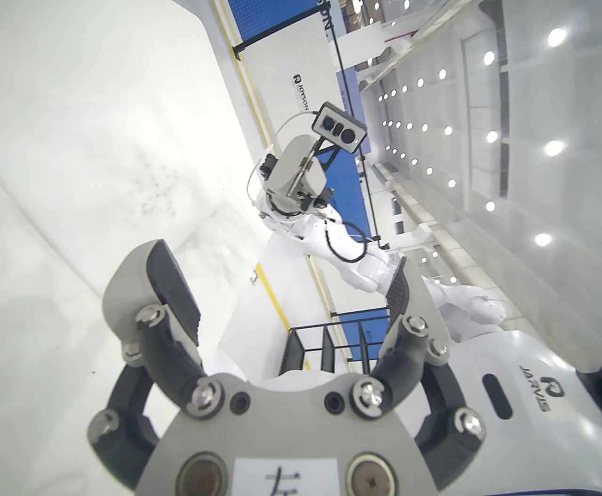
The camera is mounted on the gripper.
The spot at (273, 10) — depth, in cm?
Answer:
230.4cm.
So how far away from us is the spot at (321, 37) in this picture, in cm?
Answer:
Close to 239.1cm.
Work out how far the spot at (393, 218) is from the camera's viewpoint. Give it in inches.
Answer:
246.8in from the camera.
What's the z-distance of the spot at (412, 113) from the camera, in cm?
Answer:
632.3cm or so.
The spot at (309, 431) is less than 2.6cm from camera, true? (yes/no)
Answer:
no
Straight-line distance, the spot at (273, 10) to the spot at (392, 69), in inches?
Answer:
Roughly 217.7in in a straight line.
